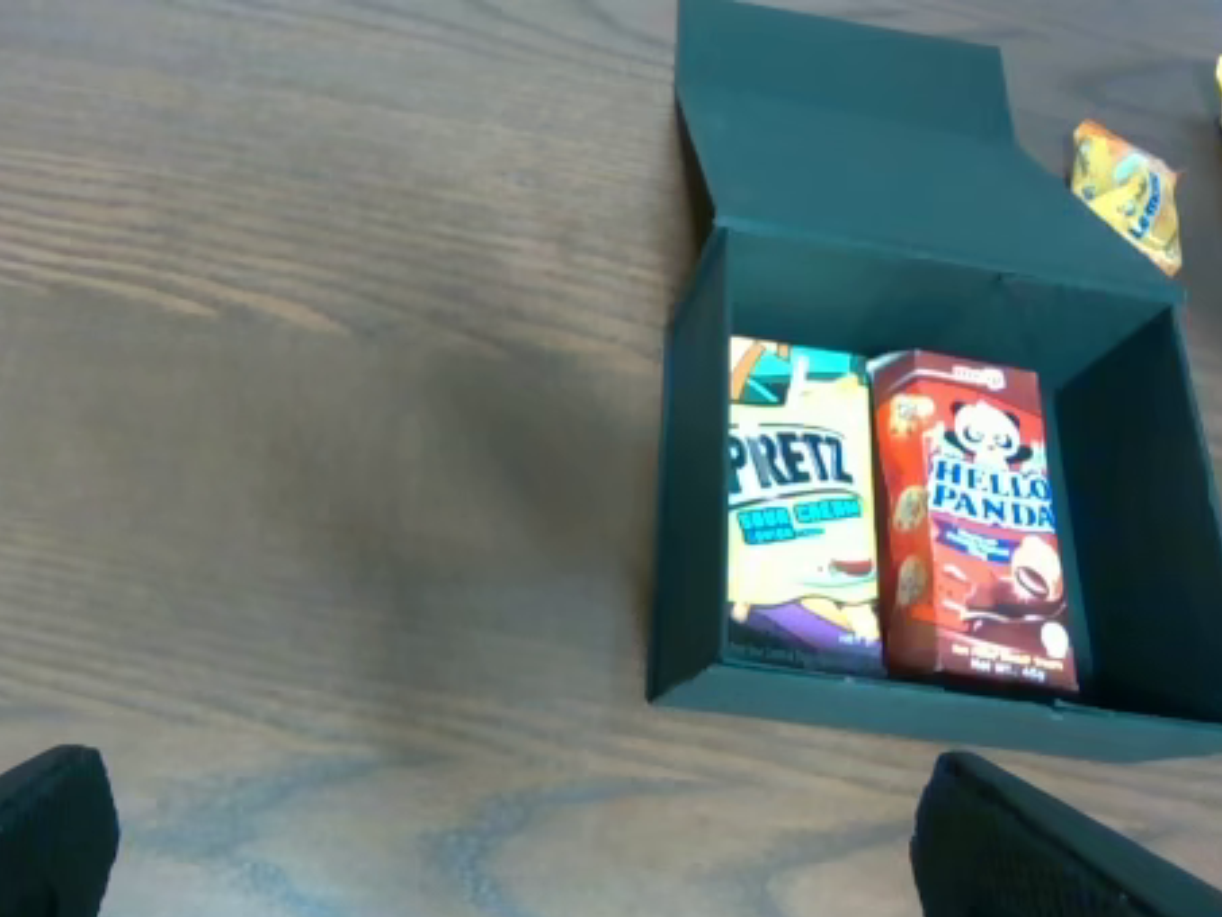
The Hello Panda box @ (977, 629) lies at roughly 327 millimetres from the camera.
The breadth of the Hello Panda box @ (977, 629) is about 67 millimetres.
